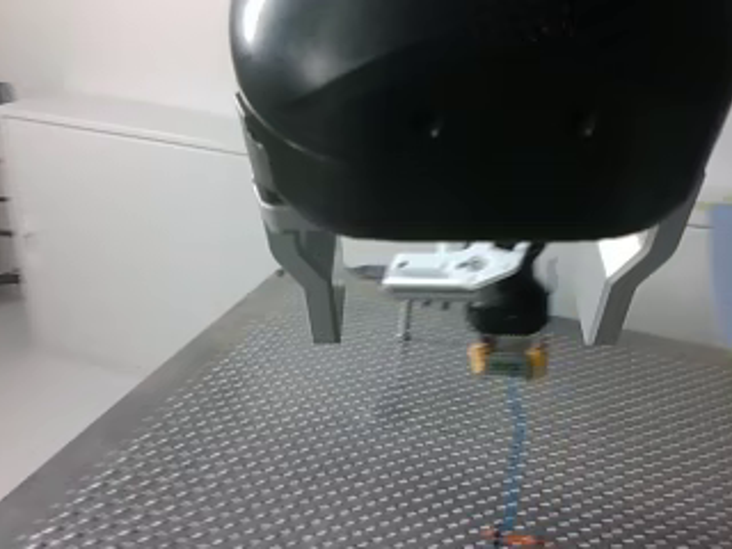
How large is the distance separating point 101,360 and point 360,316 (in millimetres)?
1292

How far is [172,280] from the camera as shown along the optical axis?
5.991ft

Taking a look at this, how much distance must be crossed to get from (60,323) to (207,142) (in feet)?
2.535

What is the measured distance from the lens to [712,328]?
138.0 cm

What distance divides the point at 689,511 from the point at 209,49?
5.065 feet

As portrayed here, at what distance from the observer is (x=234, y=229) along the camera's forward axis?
1.702m

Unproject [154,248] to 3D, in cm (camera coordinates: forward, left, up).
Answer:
(180.2, 53.3, 6.6)

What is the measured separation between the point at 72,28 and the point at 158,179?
0.531 metres

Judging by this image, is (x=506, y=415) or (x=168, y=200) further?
(x=168, y=200)

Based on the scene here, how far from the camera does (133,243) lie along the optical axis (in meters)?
1.820

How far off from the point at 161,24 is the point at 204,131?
0.328m

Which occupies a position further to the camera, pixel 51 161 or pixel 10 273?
pixel 10 273

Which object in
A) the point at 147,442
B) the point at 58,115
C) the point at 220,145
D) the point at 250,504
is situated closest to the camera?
the point at 250,504

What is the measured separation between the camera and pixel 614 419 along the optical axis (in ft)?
2.611

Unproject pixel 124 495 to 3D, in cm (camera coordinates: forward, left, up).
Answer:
(65.7, 22.3, -20.5)

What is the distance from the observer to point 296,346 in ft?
3.001

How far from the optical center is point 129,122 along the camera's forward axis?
1.731 m

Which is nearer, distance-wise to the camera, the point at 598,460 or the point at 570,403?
the point at 598,460

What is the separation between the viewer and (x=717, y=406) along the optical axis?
2.726ft

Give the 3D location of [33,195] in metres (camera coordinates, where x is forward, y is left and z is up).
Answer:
(1.870, 0.857, 0.203)

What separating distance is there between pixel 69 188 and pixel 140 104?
29.4cm

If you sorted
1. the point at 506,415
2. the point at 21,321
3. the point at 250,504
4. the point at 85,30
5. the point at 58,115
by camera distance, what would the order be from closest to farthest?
the point at 250,504 < the point at 506,415 < the point at 58,115 < the point at 85,30 < the point at 21,321

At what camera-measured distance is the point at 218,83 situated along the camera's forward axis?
181.3 centimetres
